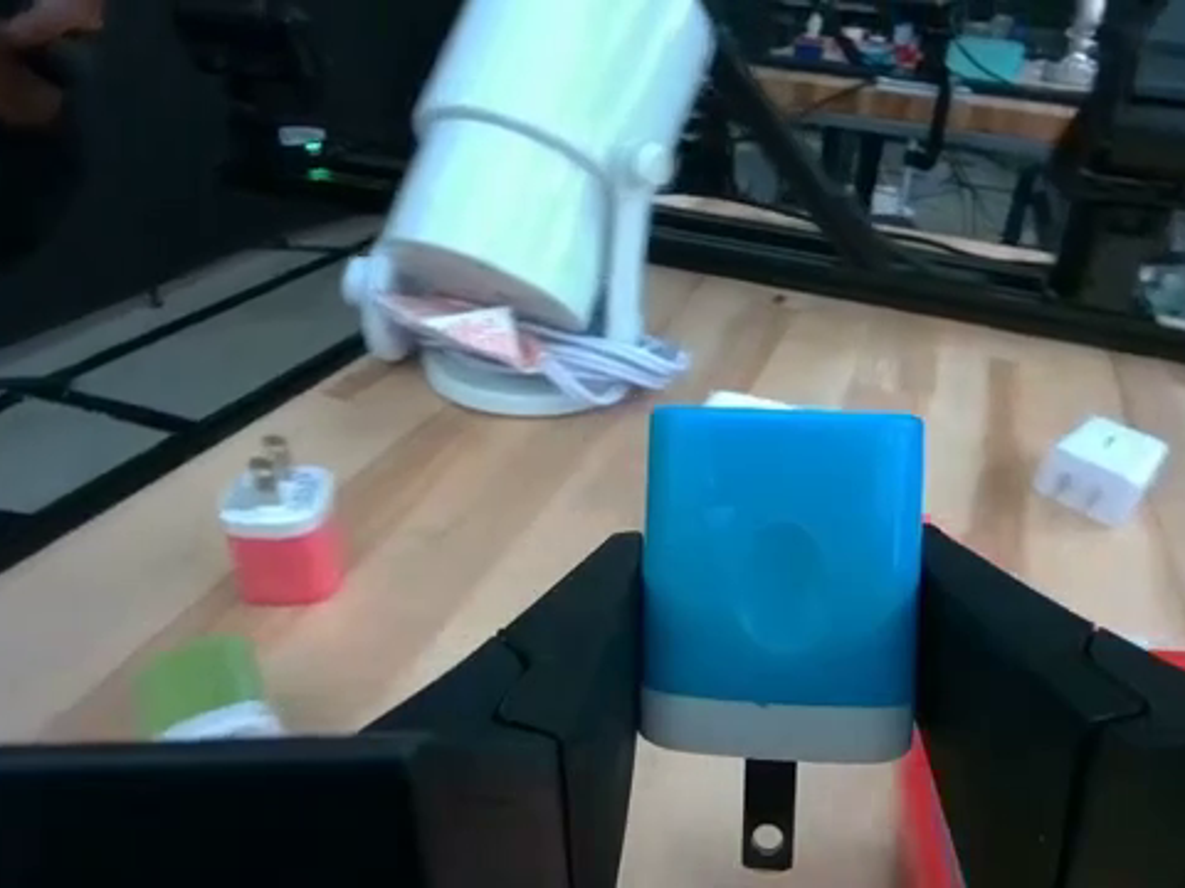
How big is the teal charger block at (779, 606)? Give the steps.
Physical span ≈ 3.9 cm
Edge pixels: (772, 762), (789, 407)
Span in pixels = sqrt((789 - 772)^2 + (762 - 407)^2) = 355 px
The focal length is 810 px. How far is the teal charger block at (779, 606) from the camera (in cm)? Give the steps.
Distance from the camera = focal length * physical span / span in pixels = 810 * 3.9 / 355 = 8.9 cm
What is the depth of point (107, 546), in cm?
26.8
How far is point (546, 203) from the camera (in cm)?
31.7
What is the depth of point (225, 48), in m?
0.58
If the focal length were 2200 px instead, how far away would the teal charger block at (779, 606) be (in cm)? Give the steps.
Distance from the camera = focal length * physical span / span in pixels = 2200 * 3.9 / 355 = 24.2 cm
